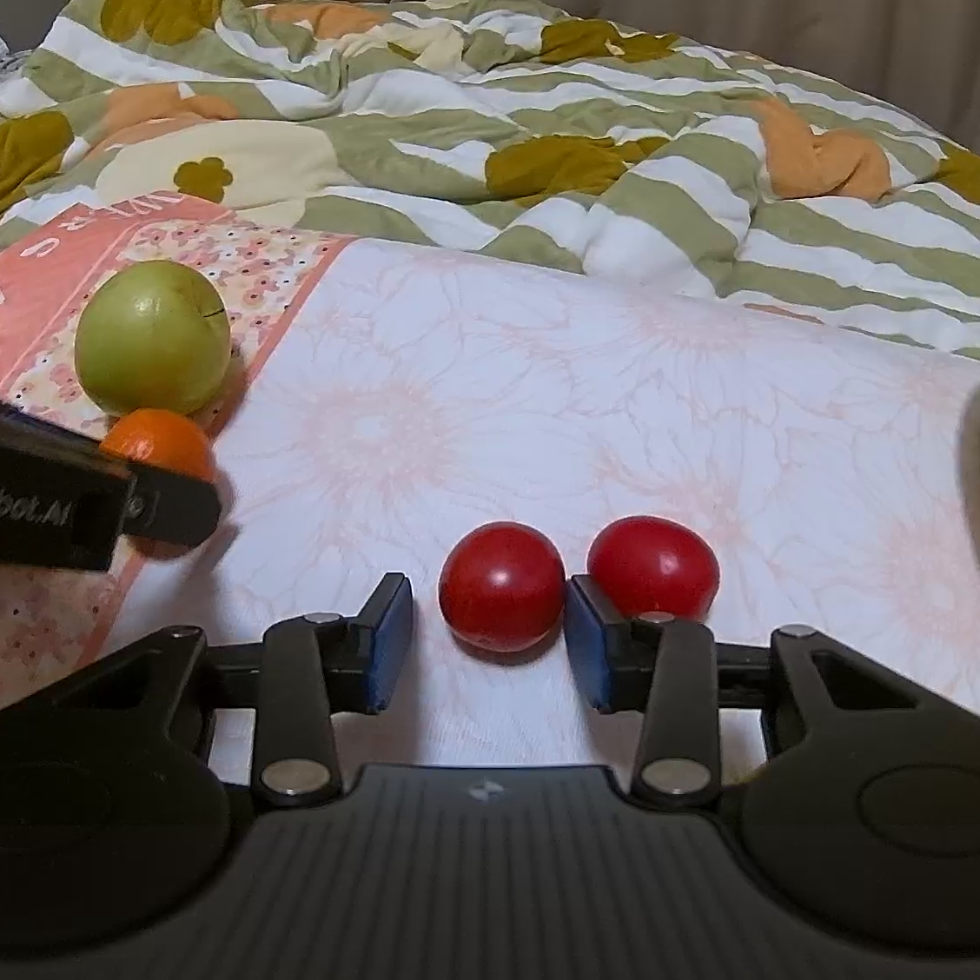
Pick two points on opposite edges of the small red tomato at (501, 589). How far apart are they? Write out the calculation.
Real span ≈ 3.2 cm
Edge pixels: (501, 521), (501, 652)
Apparent span = 652 - 521 = 131 px
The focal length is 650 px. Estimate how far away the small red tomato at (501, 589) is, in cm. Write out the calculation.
Distance from the camera = focal length * real span / apparent span = 650 * 3.2 / 131 = 15.9 cm
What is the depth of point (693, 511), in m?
0.185
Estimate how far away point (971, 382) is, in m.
0.223
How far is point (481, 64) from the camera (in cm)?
83.8
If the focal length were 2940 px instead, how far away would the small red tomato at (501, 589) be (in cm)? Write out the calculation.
Distance from the camera = focal length * real span / apparent span = 2940 * 3.2 / 131 = 71.8 cm
